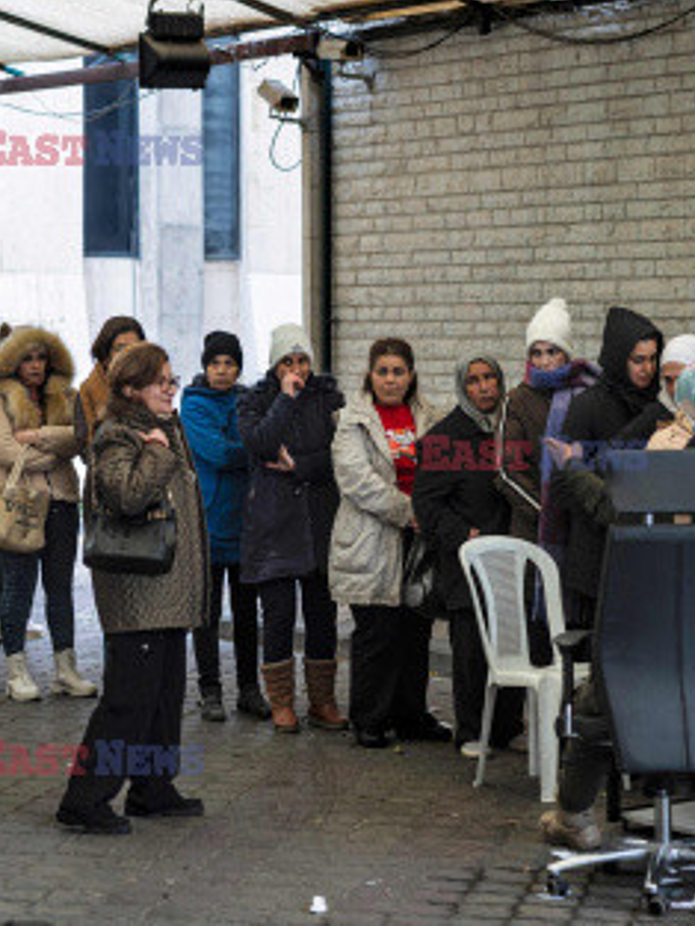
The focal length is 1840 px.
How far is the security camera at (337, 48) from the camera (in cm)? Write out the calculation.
Edges: (315, 47), (364, 51)
True size ≈ 31.0 cm
Size in pixels = √((364 − 315)² + (51 − 47)²) = 49 px
Distance from the camera = focal length × true size ÷ size in pixels = 1840 × 31.0 ÷ 49 = 1164.1 cm
